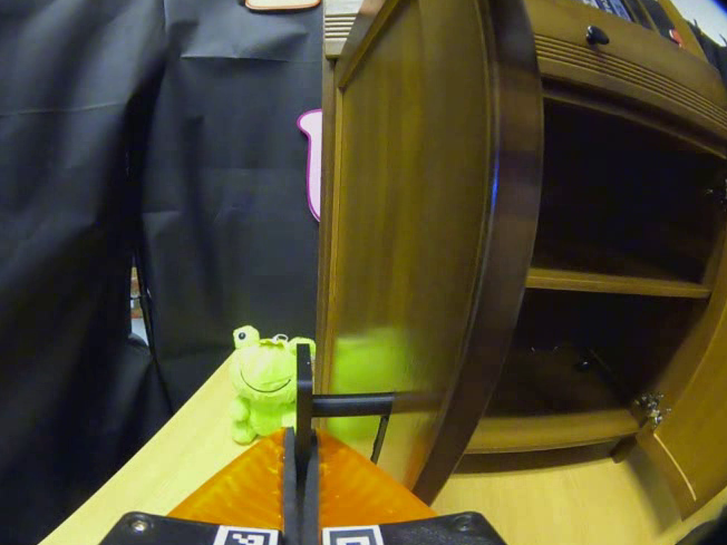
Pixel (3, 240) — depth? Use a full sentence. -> Seen from the camera, pixel (3, 240) lies at a depth of 10.5 inches.
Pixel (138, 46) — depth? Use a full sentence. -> Seen from the camera, pixel (138, 46) lies at a depth of 16.0 inches.
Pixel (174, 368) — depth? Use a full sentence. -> Seen from the camera, pixel (174, 368) lies at a depth of 25.9 inches.
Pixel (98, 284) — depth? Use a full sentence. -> Seen from the camera, pixel (98, 284) lies at a depth of 18.1 inches.
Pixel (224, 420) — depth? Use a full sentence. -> Seen from the camera, pixel (224, 420) lies at a depth of 20.9 inches.
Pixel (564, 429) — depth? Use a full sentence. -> Seen from the camera, pixel (564, 429) lies at a depth of 16.7 inches.
